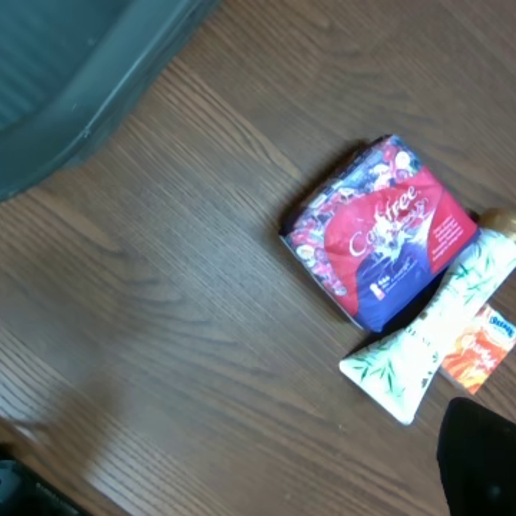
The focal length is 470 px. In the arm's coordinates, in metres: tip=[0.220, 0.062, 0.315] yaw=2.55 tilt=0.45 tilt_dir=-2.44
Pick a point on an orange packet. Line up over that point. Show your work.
Orange packet: at (490, 336)
Spot straight below the gripper: (138, 286)
Gap right in the picture ≈ 0.321 m
Gap up in the picture ≈ -0.041 m
Picture right, in the arm's axes = (cos(yaw), sin(yaw)) = (cos(2.55), sin(2.55)) = (-0.830, 0.558)
Picture up, in the arm's axes = (-sin(yaw), cos(yaw)) = (-0.558, -0.830)
Move = gap right × picture right + gap up × picture up = 0.321 × (-0.830, 0.558) + (-0.041) × (-0.558, -0.830) = (-0.244, 0.213) m
Target = tip + move = (0.220, 0.062) + (-0.244, 0.213) = (-0.024, 0.275) m
Distance to move = √((-0.244)² + 0.213²) = 0.324 m
Already lined up (within 0.02 m)? 0.324 ≥ 0.02, so no
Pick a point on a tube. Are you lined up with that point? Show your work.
Tube: at (392, 367)
Spot straight below the gripper: (138, 286)
Gap right in the picture ≈ 0.219 m
Gap up in the picture ≈ -0.065 m
Picture right, in the arm's axes = (cos(yaw), sin(yaw)) = (cos(2.55), sin(2.55)) = (-0.830, 0.558)
Picture up, in the arm's axes = (-sin(yaw), cos(yaw)) = (-0.558, -0.830)
Move = gap right × picture right + gap up × picture up = 0.219 × (-0.830, 0.558) + (-0.065) × (-0.558, -0.830) = (-0.145, 0.176) m
Target = tip + move = (0.220, 0.062) + (-0.145, 0.176) = (0.075, 0.238) m
Distance to move = √((-0.145)² + 0.176²) = 0.228 m
Lined up (within 0.02 m)? 0.228 ≥ 0.02, so no
